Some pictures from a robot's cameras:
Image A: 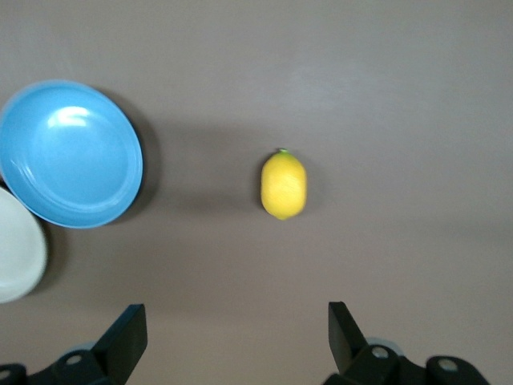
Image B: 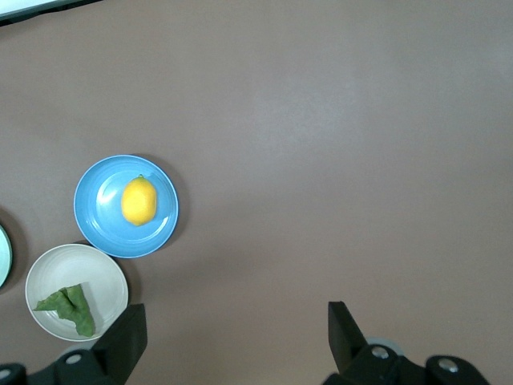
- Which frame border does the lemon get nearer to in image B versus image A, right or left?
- left
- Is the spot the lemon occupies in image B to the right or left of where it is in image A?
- left
